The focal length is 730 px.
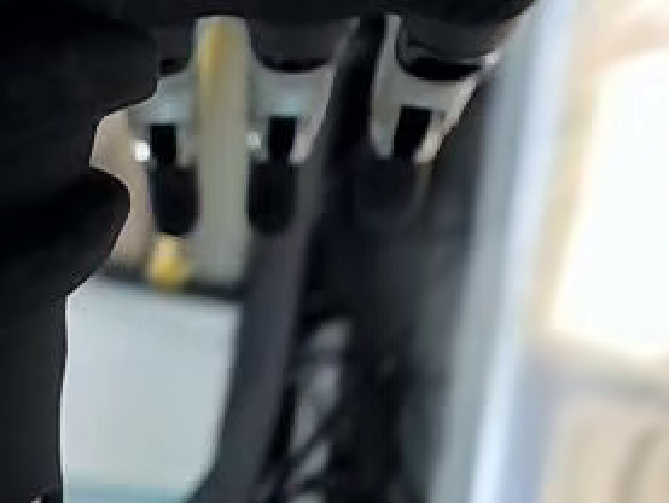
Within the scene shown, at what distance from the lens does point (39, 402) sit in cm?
6.9

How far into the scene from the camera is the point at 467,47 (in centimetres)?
12.2

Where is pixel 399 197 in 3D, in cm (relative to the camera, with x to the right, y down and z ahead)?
(1.4, -1.2, 17.2)

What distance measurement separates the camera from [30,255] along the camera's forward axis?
0.188ft

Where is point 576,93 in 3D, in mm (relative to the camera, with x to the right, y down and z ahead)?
(121, -79, 419)

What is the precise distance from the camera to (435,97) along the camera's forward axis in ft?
0.475

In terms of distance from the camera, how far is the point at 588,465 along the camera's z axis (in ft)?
1.191

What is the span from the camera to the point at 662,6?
1.233 feet

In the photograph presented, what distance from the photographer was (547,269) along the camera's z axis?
1.349 ft

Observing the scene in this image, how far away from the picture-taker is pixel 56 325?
6.9 cm

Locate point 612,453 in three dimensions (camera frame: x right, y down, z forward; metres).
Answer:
(0.122, 0.091, 0.351)

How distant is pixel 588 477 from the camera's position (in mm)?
362
